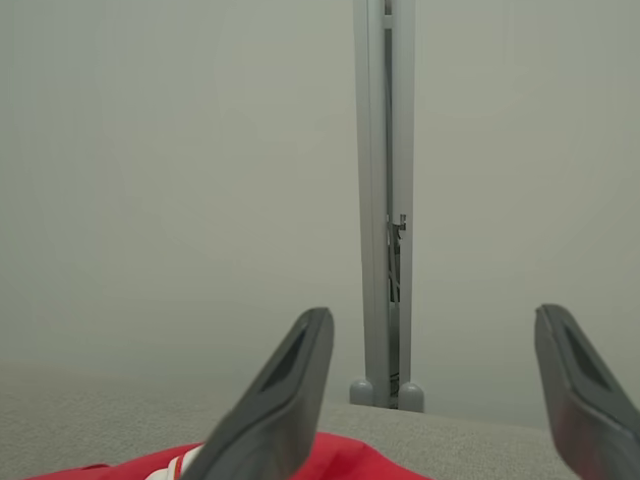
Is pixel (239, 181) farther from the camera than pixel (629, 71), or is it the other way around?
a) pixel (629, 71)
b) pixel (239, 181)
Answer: b)
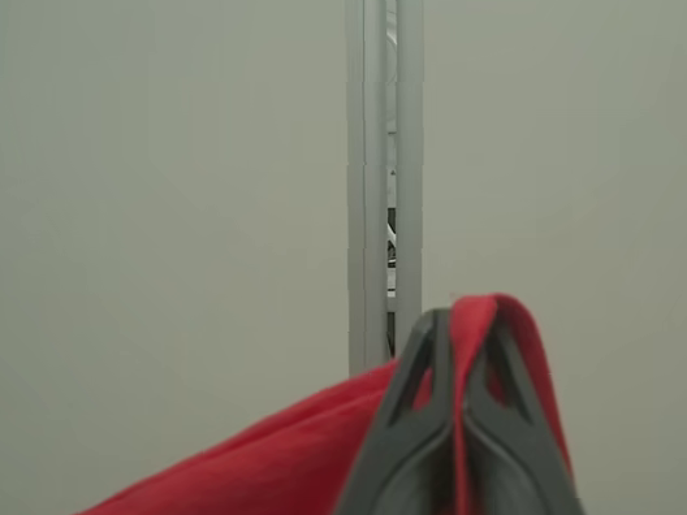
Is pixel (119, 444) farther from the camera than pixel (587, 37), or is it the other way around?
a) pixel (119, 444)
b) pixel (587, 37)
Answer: a)
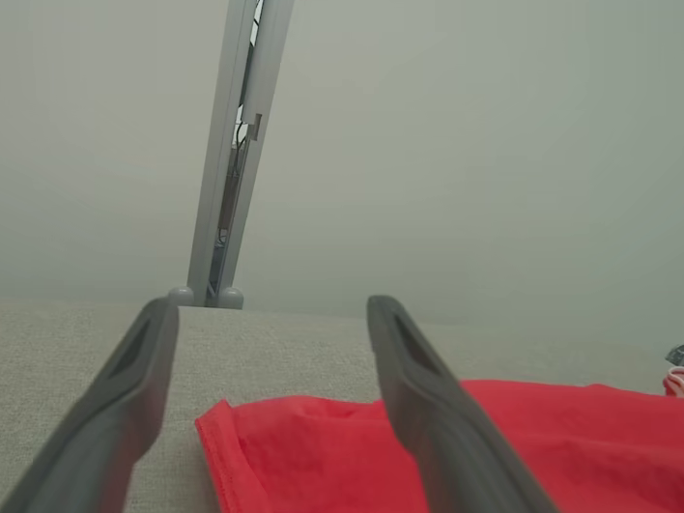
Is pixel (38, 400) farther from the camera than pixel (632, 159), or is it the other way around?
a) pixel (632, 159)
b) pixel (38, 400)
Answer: a)
